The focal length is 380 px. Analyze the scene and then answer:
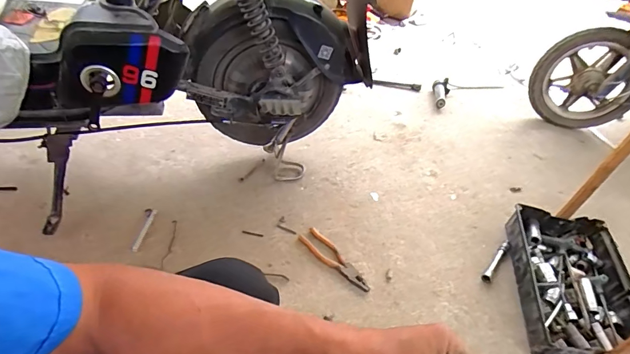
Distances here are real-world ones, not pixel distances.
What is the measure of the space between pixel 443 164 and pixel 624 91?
22.65 inches

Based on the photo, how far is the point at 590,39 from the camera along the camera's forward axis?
1089mm

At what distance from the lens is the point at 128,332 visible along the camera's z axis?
0.32 m

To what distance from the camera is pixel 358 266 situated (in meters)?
0.82

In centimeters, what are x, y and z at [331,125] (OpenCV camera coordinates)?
(4.9, -15.1, 111.8)

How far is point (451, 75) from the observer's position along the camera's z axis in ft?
4.50

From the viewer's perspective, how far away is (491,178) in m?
1.05

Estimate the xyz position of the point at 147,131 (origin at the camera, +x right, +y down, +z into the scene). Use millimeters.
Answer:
(-444, -122, 1013)

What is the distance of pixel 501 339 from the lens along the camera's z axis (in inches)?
29.18

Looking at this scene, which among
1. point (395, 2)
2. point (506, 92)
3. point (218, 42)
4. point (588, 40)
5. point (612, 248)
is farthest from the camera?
point (395, 2)

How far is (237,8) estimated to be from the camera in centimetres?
70.9

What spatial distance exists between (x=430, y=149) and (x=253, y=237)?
22.79 inches

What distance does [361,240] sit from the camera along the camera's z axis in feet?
2.86

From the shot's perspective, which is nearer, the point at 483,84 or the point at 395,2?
the point at 483,84

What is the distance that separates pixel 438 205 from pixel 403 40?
84.9cm

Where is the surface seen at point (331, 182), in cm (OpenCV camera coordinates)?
(4.2, 1.4, 98.2)

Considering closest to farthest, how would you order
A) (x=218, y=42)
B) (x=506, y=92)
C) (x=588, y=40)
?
(x=218, y=42) → (x=588, y=40) → (x=506, y=92)

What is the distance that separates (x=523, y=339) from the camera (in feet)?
2.45

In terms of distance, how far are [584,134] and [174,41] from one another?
121.6cm

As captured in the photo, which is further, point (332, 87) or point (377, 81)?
point (377, 81)

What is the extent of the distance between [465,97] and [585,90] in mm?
340

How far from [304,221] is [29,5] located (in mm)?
723

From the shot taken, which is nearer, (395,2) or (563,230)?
(563,230)
